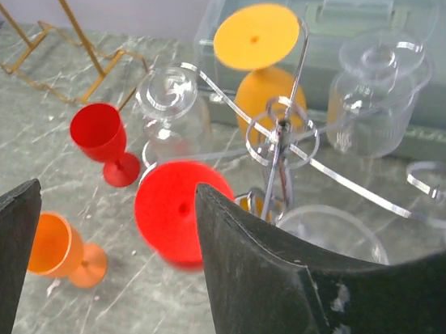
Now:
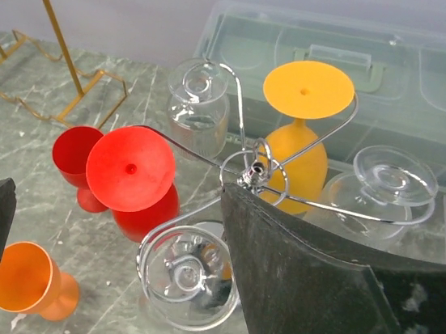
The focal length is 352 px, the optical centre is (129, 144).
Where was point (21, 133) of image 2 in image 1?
[50, 117]
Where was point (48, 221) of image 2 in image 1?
[77, 197]
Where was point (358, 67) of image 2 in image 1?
[379, 15]
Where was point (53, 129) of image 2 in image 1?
hidden
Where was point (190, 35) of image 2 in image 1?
[206, 5]
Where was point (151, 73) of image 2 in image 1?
[172, 48]
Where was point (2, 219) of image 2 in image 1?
on the gripper
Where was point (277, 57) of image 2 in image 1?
hidden
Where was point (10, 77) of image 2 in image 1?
[39, 66]
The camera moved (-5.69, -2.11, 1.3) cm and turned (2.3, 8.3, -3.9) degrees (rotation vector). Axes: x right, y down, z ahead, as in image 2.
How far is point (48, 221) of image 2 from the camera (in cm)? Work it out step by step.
Match in image 1: (77, 197)
Lens distortion: small
Corrected for the turn = (77, 197) rotated by (-2.3, -8.3, 3.9) degrees = (19, 208)
Disparity in x = 19 - 48 = -29 px
Pixels from centre = 19 - 129 = -110 px
Depth = (focal length · move right - pixels from centre · move ahead) / disparity = (352 · (-5.69) - (-110) · 1.3) / (-29) = (-2002.88 - (-143)) / (-29) = -1859.88 / (-29) = 64.1 cm
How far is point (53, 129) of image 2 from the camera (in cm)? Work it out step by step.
Match in image 1: hidden, so can't triangulate
Estimated depth ≈ 75.0 cm
